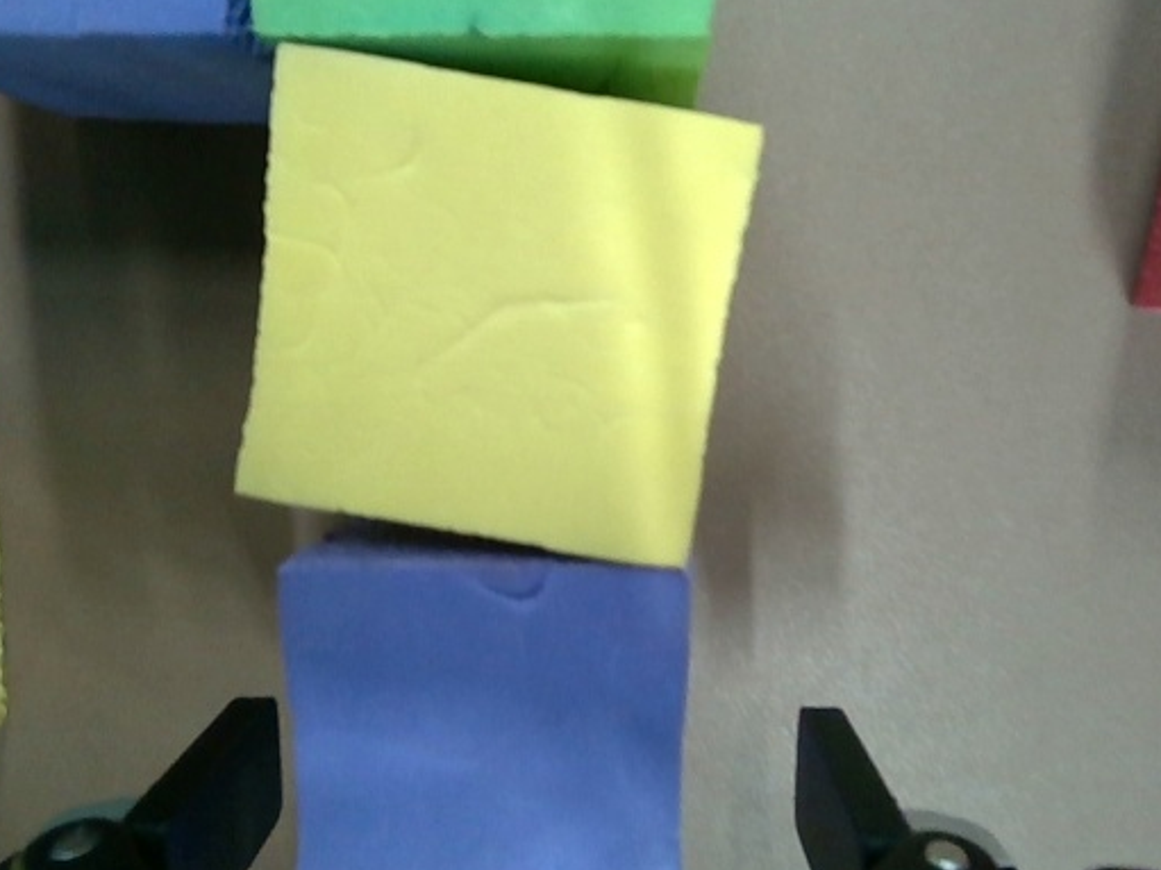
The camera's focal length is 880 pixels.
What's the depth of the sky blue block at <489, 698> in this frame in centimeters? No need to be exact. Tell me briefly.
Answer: Around 12 centimetres.
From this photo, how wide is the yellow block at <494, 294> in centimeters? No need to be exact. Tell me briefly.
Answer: 6 centimetres or so.
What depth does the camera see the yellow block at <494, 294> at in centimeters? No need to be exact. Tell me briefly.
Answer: The yellow block at <494, 294> sits about 11 centimetres away.
